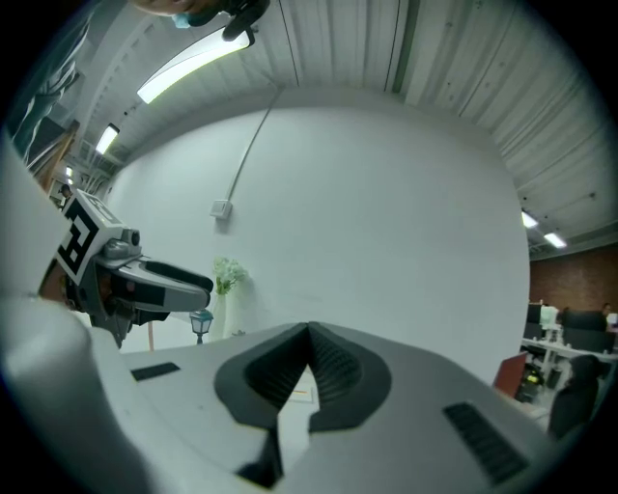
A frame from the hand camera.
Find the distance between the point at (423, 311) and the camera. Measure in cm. Approx. 47.9 cm
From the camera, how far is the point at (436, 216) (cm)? Approx. 54.1 cm
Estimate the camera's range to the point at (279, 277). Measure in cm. Approx. 57.6 cm
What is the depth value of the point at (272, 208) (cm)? Approx. 63.6 cm
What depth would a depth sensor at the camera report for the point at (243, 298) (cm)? Approx. 57.6 cm
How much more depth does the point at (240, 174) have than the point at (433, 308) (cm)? Approx. 22.8 cm
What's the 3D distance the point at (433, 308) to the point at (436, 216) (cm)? Approx. 40.8 cm
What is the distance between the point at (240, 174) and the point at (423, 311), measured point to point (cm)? Approx. 109.0 cm
